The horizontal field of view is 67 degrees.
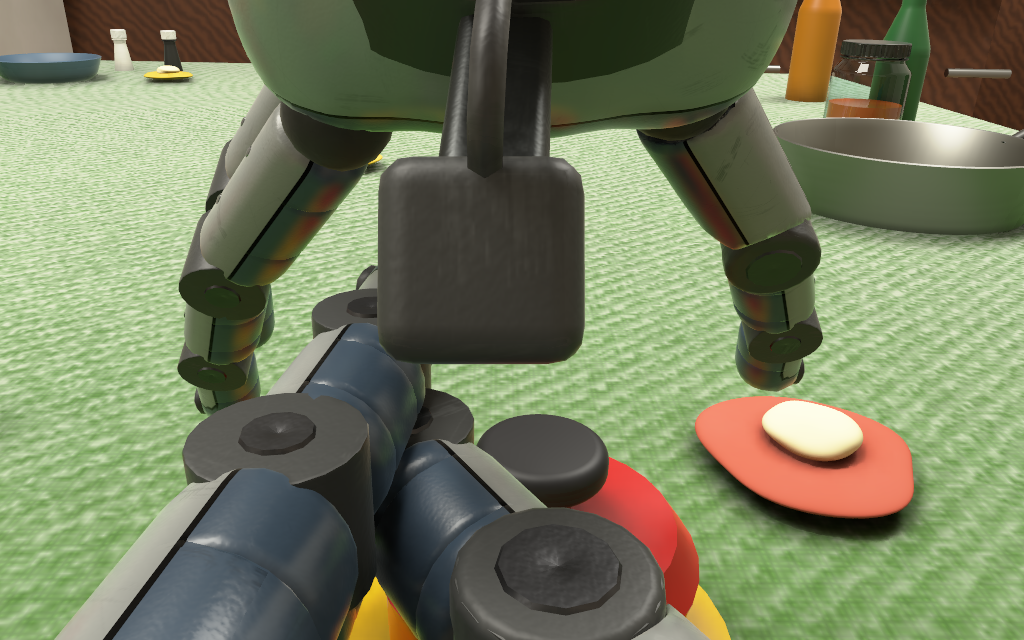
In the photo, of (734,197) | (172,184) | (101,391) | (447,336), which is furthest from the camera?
(172,184)

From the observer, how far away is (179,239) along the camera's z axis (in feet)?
1.952

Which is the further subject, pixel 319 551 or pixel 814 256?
pixel 814 256

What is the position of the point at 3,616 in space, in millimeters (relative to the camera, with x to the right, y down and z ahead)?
(-162, 94, 246)

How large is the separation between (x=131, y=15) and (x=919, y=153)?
299.2 centimetres

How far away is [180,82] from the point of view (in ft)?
4.698

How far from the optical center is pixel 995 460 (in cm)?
33.9

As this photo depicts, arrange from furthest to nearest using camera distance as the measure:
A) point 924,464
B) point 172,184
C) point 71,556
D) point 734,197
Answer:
1. point 172,184
2. point 924,464
3. point 71,556
4. point 734,197

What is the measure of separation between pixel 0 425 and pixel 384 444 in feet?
1.125

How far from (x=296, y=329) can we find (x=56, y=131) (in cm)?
73.7

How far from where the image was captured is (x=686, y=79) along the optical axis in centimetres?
11.6

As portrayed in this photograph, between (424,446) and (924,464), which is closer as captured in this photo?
(424,446)

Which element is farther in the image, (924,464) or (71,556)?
(924,464)

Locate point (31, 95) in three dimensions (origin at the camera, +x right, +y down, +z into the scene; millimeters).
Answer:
(-776, -362, 1250)

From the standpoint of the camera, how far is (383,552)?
0.086m

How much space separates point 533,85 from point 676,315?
404mm

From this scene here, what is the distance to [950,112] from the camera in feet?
4.208

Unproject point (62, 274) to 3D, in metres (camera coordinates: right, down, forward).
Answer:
(-0.303, -0.031, 0.522)

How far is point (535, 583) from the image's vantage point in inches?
2.79

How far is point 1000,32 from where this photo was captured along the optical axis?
300.9cm

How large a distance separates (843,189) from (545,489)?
569 mm

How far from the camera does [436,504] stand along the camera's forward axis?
0.084 meters

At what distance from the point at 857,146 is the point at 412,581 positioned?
876 millimetres
